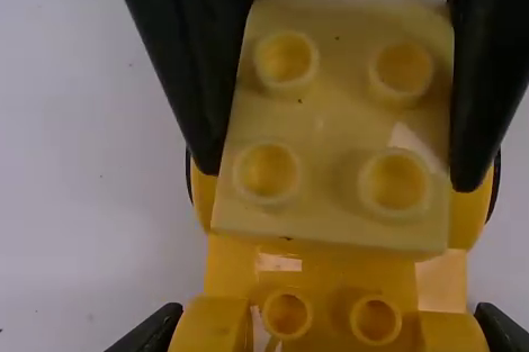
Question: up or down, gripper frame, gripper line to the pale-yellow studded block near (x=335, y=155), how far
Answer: The pale-yellow studded block near (x=335, y=155) is 46 millimetres up.

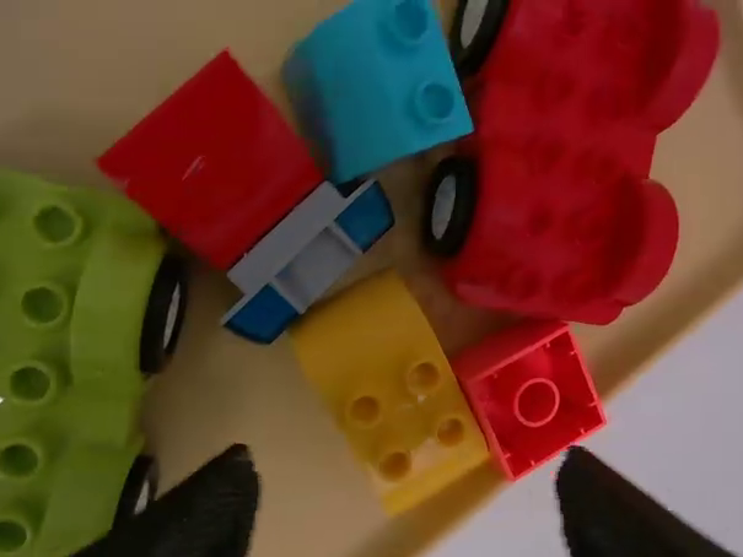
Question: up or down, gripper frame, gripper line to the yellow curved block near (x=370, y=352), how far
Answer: The yellow curved block near (x=370, y=352) is 9 millimetres up.

